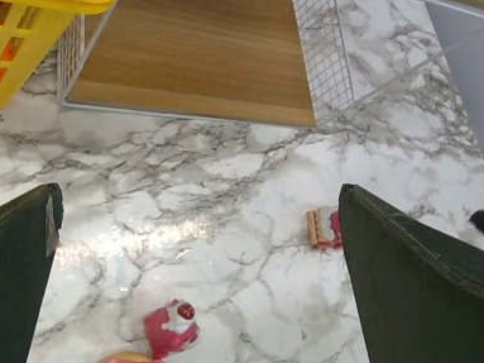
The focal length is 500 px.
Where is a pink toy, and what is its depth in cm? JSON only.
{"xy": [172, 330], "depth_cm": 38.2}
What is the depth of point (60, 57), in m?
0.466
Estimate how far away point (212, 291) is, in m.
0.467
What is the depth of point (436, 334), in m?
0.084
